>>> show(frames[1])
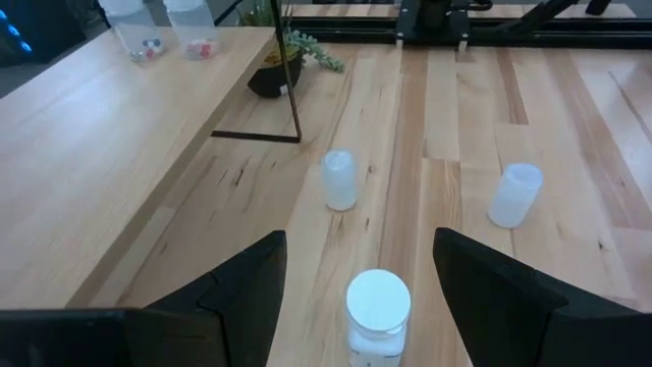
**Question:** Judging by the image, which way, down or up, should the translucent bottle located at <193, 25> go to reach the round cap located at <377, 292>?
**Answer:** Down

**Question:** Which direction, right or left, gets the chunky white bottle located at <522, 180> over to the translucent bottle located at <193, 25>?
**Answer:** Left

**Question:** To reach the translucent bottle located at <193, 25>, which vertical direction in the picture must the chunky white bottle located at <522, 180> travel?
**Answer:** Up

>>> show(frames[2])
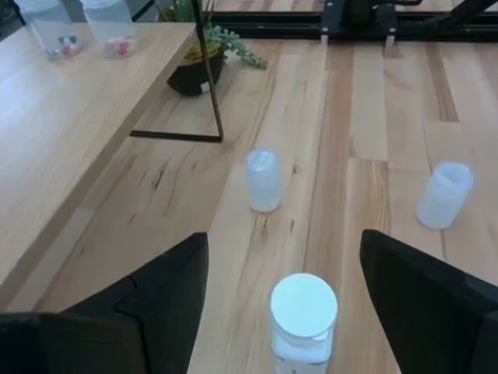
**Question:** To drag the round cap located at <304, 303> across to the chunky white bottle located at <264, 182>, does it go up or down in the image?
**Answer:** Up

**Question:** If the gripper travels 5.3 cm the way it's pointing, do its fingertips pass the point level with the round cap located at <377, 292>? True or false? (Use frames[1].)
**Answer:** False

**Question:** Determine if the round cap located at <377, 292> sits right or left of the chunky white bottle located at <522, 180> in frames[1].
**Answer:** Left

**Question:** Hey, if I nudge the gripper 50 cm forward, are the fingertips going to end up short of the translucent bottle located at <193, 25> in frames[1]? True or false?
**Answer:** False

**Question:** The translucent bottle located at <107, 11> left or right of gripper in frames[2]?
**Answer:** Left

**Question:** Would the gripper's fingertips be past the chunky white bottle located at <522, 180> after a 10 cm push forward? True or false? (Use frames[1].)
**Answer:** False

